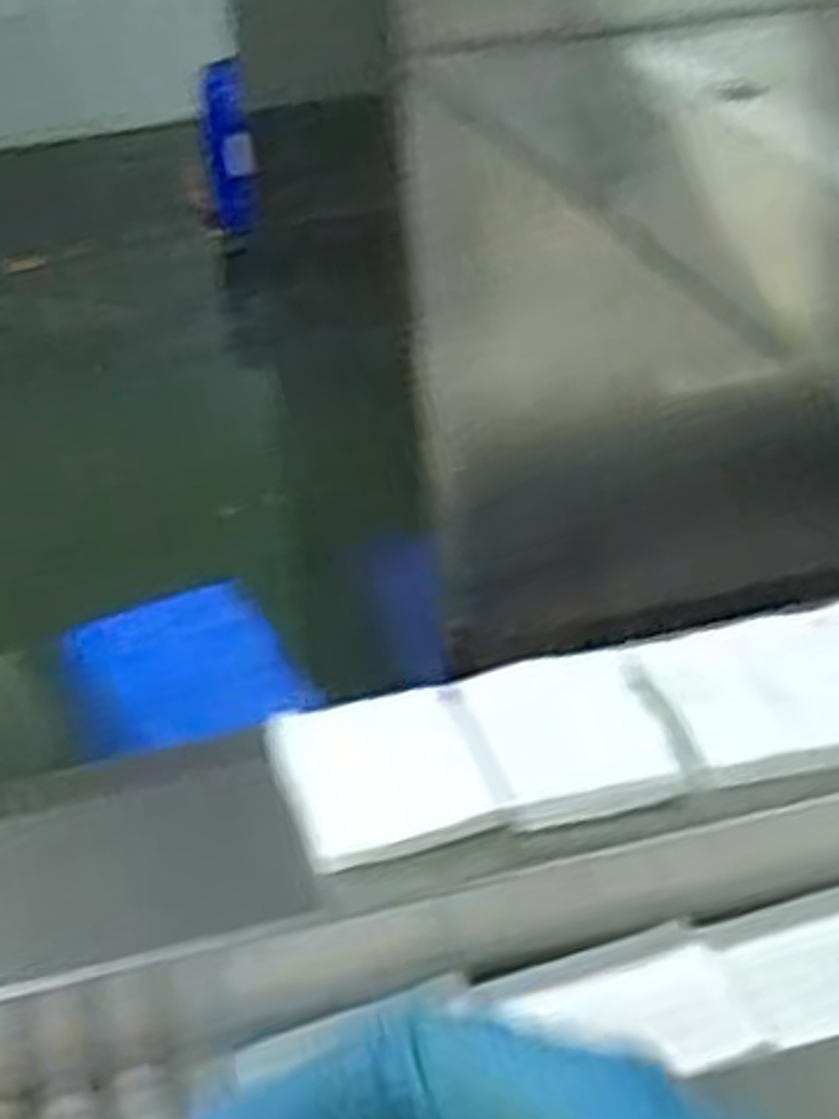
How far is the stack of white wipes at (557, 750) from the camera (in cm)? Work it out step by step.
Opposite edges: (503, 790), (667, 728)
Real size ≈ 7.2 cm
Apparent size = √((667 − 503)² + (790 − 728)²) = 175 px
Focal length ≈ 1540 px
Depth = focal length × real size ÷ apparent size = 1540 × 7.2 ÷ 175 = 63.4 cm
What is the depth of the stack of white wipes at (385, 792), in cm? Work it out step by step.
Opposite edges: (290, 806), (473, 747)
Real size ≈ 7.7 cm
Apparent size = √((473 − 290)² + (806 − 747)²) = 192 px
Depth = focal length × real size ÷ apparent size = 1540 × 7.7 ÷ 192 = 61.8 cm
